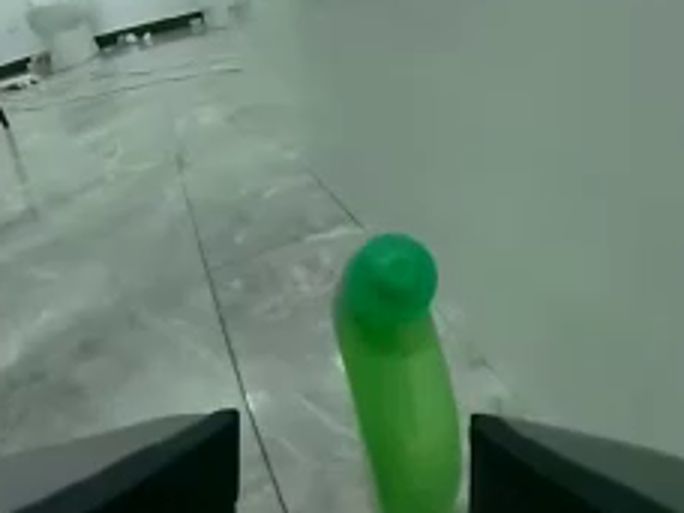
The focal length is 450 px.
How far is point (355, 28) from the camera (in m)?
0.44
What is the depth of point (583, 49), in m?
0.20
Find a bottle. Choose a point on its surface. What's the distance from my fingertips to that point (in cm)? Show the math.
Where the fingertips would meet: at (318, 409), depth ≈ 10.7 cm
Bottle: at (400, 406), depth ≈ 17.7 cm
Ahead = object depth − fingertip depth = 17.7 − 10.7 = 7.0 cm
Right of the fingertips ≈ 2.9 cm
Down from the fingertips ≈ 3.4 cm
Total distance = √(ahead² + right² + down²) = √(7.0² + 2.9² + 3.4²) = 8.3 cm
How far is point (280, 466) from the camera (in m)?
0.33
